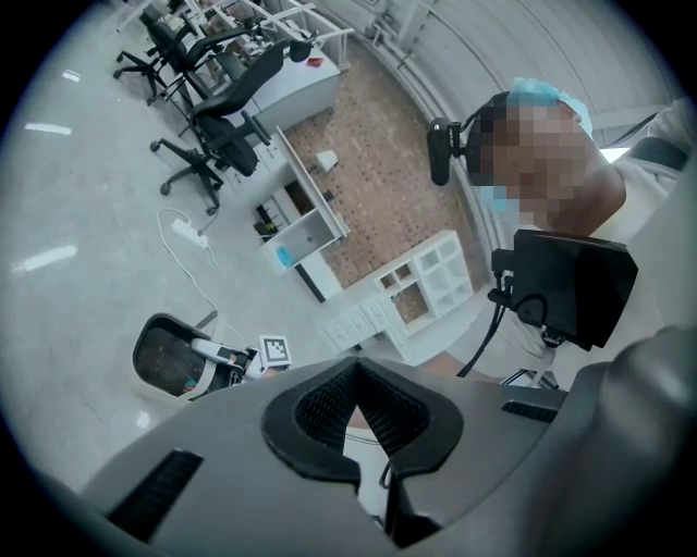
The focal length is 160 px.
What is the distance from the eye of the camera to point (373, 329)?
156.2cm

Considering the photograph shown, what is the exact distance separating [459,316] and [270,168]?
2939 millimetres

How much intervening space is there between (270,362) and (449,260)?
2066 millimetres

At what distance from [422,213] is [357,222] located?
0.834 metres

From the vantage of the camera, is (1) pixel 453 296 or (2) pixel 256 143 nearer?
(2) pixel 256 143

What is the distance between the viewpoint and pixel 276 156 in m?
1.144

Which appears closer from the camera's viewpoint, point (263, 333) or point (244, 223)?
point (263, 333)

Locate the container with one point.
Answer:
(164, 358)

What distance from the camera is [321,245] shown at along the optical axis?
1.774 metres

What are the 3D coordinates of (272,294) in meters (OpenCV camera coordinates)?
(-0.612, 0.124, 1.201)

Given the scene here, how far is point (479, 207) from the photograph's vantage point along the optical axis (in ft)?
5.735

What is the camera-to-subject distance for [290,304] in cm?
137.4

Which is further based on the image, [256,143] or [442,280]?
[442,280]

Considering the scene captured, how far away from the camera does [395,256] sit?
2.050 meters

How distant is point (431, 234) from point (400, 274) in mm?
687

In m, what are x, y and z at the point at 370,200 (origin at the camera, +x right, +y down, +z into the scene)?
(0.225, -0.920, 1.833)

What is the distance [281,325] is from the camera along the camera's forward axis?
3.566 feet

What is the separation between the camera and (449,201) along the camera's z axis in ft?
6.214
